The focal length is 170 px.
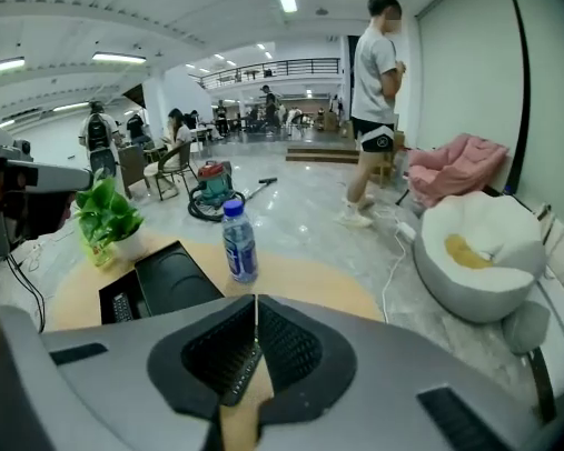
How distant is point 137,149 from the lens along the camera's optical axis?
6.177ft

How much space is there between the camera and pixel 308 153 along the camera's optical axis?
3258mm

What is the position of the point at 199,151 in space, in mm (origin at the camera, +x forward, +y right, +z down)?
(3750, -2085, -1911)

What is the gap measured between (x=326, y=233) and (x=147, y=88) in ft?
18.963

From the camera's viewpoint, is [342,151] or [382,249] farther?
[342,151]

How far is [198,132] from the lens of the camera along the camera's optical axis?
3.685 meters

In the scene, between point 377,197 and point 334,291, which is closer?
point 334,291

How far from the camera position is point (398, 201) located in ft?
5.468

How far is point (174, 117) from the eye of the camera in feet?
4.861

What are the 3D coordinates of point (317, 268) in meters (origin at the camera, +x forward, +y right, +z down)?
(0.450, 0.096, 0.114)

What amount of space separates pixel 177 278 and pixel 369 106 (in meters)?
1.301

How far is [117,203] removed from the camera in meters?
0.330

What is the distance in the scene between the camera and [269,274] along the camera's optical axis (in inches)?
16.96

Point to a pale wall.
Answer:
(464,60)

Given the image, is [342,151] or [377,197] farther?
[342,151]

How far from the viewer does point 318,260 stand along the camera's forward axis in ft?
3.601

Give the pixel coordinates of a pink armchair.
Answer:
[458, 169]

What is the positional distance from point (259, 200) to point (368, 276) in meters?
1.264

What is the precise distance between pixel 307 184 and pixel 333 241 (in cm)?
110.3
